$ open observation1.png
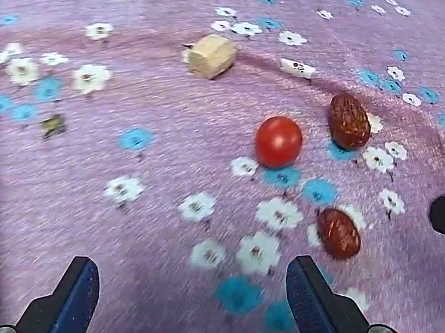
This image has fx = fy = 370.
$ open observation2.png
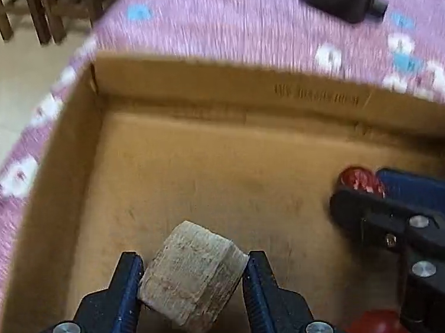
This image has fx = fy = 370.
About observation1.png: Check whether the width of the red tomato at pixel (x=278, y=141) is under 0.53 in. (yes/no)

no

